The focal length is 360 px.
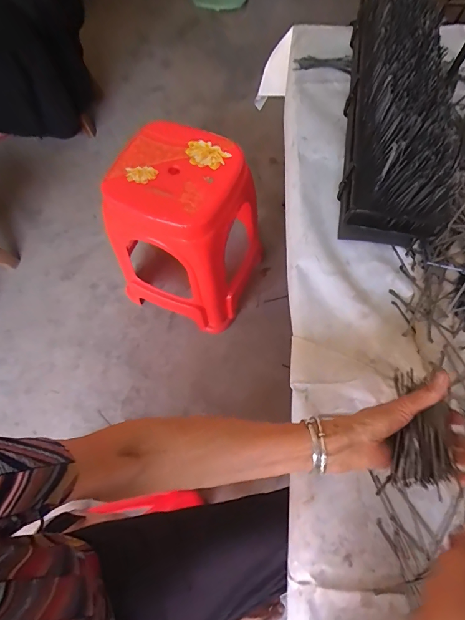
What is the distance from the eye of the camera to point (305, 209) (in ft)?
2.047

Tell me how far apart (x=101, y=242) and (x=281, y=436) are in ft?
3.601

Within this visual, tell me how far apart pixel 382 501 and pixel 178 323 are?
81.4 centimetres

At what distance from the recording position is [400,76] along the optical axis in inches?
22.45

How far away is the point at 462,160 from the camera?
2.123 feet

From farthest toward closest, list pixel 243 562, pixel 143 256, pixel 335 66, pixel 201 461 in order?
pixel 143 256, pixel 335 66, pixel 243 562, pixel 201 461

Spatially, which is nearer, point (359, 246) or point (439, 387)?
point (439, 387)

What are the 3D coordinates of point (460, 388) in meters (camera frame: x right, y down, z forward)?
(0.314, 0.108, 0.491)

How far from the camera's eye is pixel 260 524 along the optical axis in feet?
1.648

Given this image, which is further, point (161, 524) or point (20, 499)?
point (161, 524)

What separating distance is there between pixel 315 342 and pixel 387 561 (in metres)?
0.277

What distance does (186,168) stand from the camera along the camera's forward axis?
855mm

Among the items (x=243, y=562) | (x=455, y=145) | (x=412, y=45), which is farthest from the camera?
(x=412, y=45)

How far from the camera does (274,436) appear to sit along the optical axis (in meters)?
0.371

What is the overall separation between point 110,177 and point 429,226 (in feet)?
2.260

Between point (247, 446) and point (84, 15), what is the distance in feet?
3.762

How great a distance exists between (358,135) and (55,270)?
1.033 meters

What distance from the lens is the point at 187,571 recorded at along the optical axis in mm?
467

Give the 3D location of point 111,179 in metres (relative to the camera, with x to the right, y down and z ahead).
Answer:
(-0.284, -0.304, 0.837)

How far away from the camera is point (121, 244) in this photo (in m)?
0.933

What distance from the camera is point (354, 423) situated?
0.387 metres

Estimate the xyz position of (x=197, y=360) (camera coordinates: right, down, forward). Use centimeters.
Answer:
(-10.8, 15.4, 110.0)
